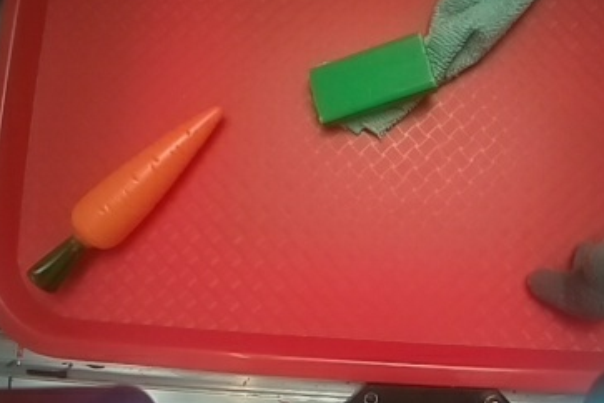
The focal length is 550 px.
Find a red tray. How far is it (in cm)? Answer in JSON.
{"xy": [267, 285], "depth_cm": 29.5}
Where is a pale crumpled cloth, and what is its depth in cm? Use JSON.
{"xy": [495, 0], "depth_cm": 29.8}
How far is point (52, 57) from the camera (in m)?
0.310
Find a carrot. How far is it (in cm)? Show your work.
Pixel: (143, 180)
Edges: (32, 279), (222, 116)
Size in the image = √((222 − 32)² + (279 − 116)²) = 250 px
Physical size ≈ 13.4 cm
Distance from the camera = focal length × physical size ÷ size in the image = 550 × 13.4 ÷ 250 = 29.5 cm
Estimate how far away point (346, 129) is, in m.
0.302
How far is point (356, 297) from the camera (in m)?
0.294
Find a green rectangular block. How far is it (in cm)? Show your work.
Pixel: (373, 80)
Edges: (313, 99), (429, 61)
Size in the image = √((429 − 313)² + (99 − 61)²) = 122 px
Physical size ≈ 6.3 cm
Distance from the camera = focal length × physical size ÷ size in the image = 550 × 6.3 ÷ 122 = 28.4 cm
